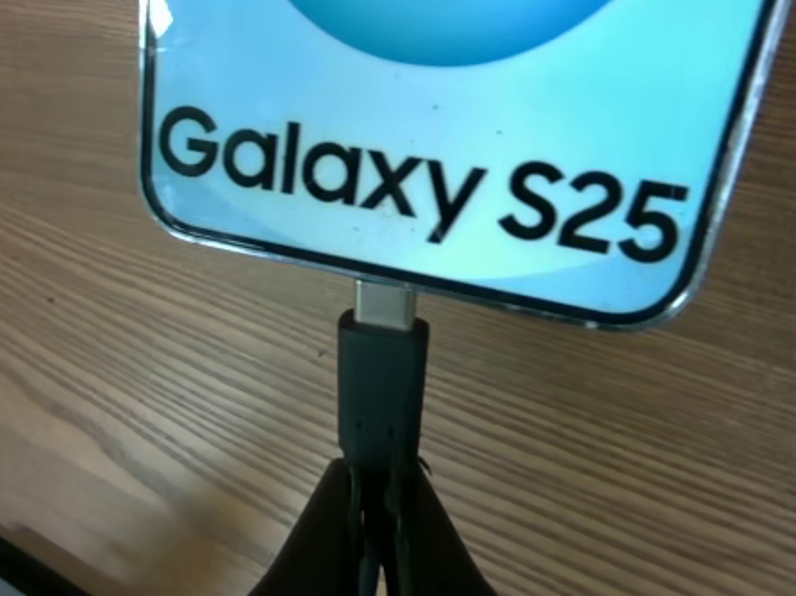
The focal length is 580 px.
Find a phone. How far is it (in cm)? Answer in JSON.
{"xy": [447, 124], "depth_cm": 6.5}
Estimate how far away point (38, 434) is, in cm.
39.0
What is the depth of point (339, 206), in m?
0.070
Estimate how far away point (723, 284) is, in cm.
22.5
